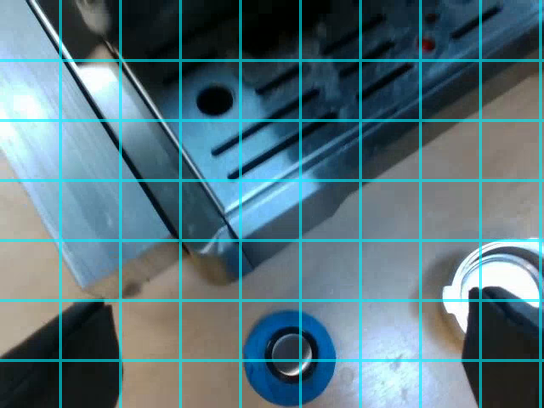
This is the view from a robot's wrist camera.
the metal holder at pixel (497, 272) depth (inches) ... 11.2
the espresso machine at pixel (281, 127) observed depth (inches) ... 10.4
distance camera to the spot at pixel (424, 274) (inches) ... 12.0
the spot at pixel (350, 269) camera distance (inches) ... 12.1
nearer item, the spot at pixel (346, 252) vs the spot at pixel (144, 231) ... spot at pixel (144, 231)
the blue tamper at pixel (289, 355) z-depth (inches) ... 11.0
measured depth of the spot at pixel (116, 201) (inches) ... 10.3
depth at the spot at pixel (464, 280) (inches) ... 11.1
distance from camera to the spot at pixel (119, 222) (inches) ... 10.2
